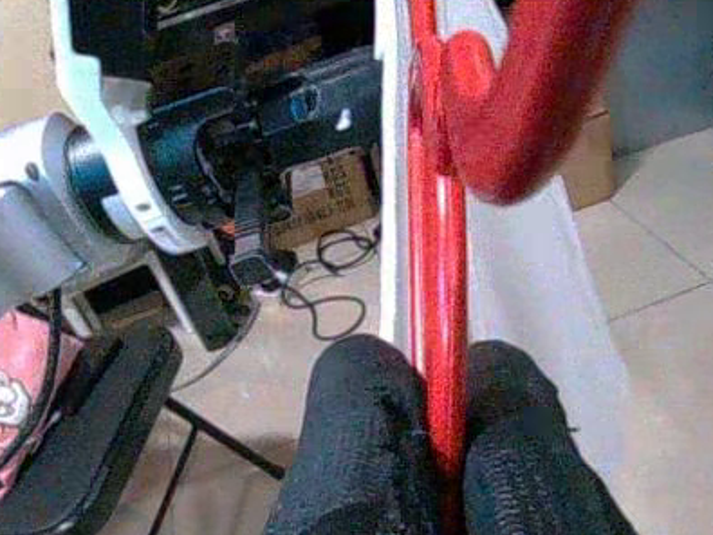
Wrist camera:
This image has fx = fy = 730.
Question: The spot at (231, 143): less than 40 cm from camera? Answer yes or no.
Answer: Yes.

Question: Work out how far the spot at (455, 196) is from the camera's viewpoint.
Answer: 7.7 cm.

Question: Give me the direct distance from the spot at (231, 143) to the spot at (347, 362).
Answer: 18.1 cm.

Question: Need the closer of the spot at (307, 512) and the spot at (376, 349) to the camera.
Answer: The spot at (307, 512).

